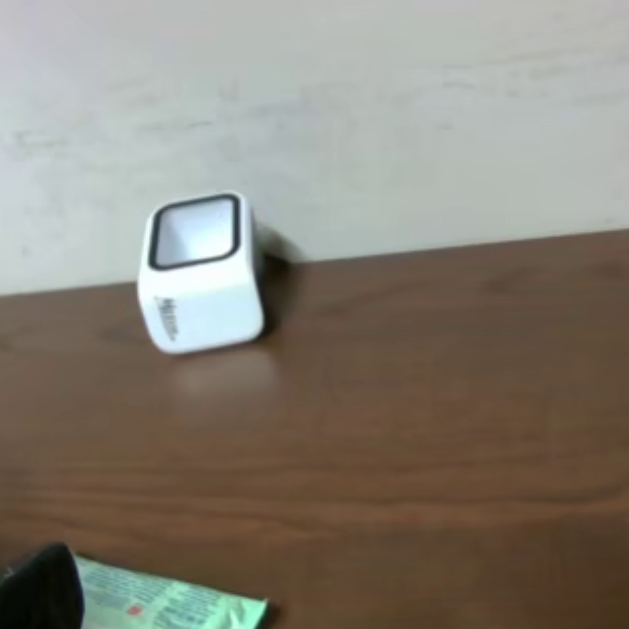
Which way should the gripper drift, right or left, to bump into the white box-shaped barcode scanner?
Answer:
left
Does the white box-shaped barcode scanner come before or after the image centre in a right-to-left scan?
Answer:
after
